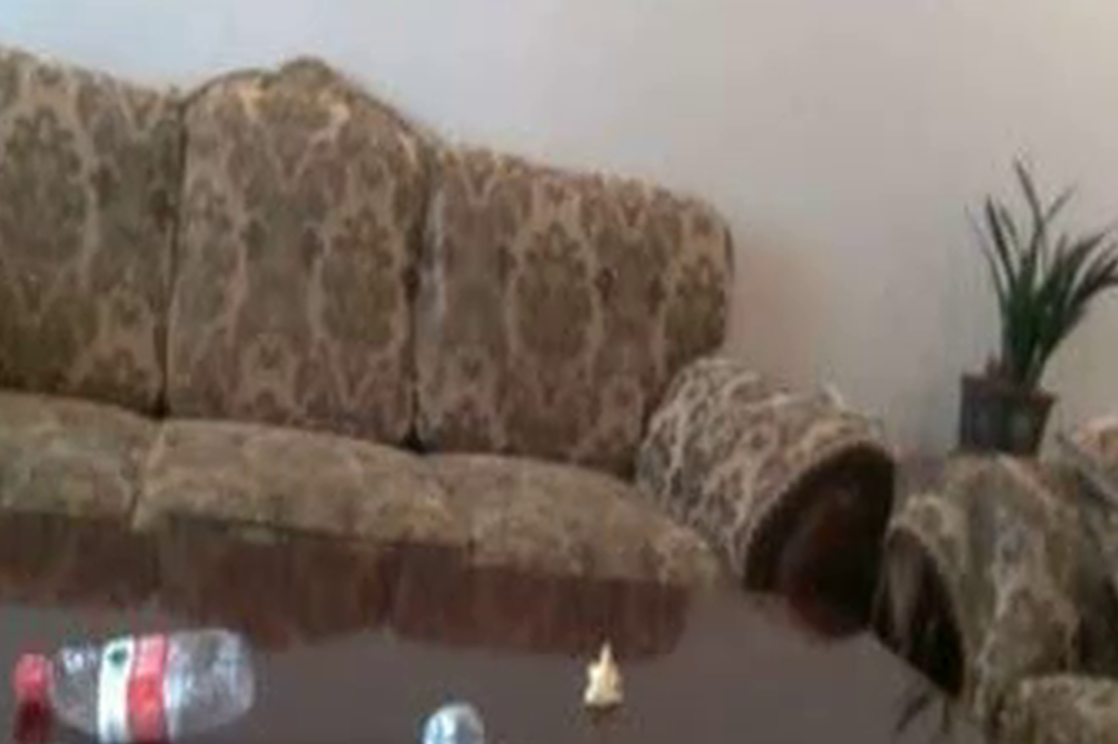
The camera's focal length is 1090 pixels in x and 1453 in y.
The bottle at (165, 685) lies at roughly 92 centimeters from the camera.
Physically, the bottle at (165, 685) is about 21 centimeters in length.
